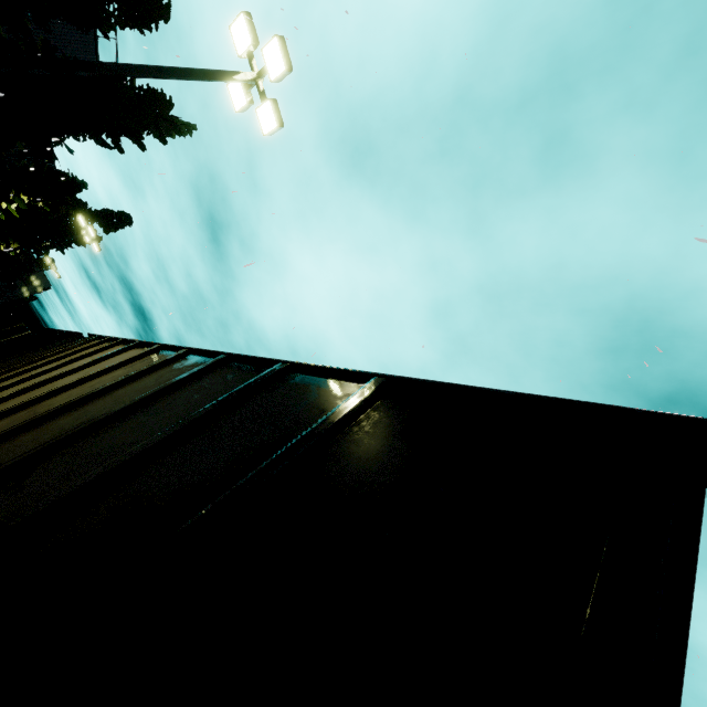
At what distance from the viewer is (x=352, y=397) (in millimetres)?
2266

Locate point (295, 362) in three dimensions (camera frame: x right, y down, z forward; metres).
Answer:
(-0.51, 0.08, 3.11)

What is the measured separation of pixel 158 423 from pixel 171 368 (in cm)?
167

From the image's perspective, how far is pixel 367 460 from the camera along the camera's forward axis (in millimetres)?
1783

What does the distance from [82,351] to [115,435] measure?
6.16 metres

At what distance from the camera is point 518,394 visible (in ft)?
5.87

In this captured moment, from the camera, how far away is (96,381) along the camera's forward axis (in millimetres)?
4828

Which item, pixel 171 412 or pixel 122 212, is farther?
pixel 122 212

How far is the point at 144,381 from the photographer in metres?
4.20

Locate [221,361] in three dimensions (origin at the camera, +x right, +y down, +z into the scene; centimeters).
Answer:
(-146, 9, 391)

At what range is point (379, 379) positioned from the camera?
7.86 feet

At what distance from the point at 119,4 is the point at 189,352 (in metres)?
15.9

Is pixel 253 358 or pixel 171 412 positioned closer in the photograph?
pixel 171 412

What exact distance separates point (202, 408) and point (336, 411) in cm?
124

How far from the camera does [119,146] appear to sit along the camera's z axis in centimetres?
1816

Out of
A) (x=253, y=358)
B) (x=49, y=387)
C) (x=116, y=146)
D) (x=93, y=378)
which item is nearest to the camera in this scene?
(x=253, y=358)

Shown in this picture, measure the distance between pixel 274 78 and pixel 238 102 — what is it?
1.73 meters

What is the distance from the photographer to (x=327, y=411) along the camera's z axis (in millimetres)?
2350

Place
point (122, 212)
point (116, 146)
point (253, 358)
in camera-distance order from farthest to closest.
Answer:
point (122, 212) → point (116, 146) → point (253, 358)

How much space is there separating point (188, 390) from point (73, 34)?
91.5 ft

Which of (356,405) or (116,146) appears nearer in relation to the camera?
(356,405)

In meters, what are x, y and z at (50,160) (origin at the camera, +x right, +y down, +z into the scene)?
(-13.98, -8.89, 16.30)

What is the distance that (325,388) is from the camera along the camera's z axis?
8.82 ft
